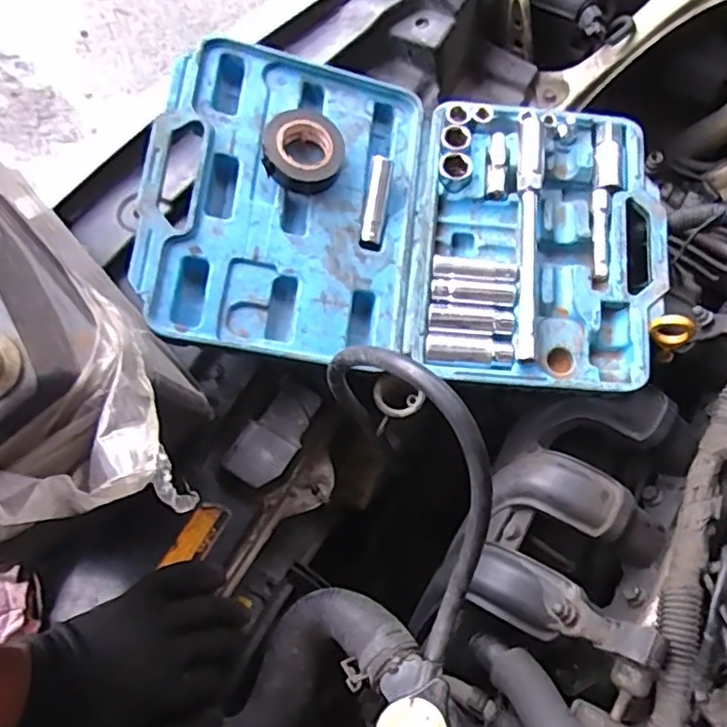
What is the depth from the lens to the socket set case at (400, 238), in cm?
48.0
